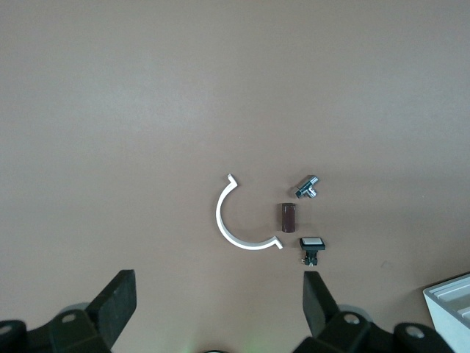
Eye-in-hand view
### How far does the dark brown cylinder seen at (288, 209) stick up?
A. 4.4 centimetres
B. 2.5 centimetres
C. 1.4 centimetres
B

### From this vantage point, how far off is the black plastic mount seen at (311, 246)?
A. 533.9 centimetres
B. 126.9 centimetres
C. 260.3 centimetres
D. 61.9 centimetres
D

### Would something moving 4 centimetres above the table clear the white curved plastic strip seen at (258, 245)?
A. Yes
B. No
A

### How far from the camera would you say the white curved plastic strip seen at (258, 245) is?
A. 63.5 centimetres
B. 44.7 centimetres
A

